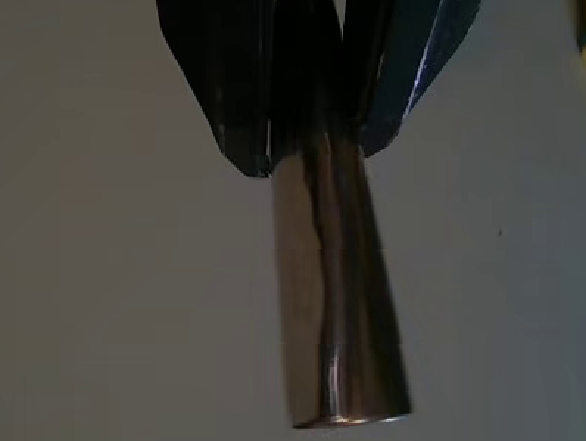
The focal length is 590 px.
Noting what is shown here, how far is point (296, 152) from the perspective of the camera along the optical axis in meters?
0.080

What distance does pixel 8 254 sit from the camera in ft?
0.787

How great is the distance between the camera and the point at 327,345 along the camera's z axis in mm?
71

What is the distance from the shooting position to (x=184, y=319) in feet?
0.996

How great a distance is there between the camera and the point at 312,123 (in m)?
0.081

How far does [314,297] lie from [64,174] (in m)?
0.223

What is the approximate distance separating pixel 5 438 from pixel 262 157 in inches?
8.03

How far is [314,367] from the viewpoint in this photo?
0.071m

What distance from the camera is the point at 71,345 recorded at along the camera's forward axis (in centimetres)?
25.4

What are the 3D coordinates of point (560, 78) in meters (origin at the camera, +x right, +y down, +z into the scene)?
(0.389, -0.207, 0.887)

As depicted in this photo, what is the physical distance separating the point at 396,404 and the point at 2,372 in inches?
8.26

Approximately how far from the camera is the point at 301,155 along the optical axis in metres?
0.080

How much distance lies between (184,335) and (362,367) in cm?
24.5

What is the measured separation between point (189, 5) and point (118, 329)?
0.233 m

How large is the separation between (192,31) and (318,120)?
0.022m

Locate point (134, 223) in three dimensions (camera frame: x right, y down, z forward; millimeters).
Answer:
(-80, 1, 291)

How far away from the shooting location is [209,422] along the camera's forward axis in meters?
0.306

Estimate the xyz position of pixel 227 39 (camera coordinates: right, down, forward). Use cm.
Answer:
(-0.8, -2.1, 6.8)
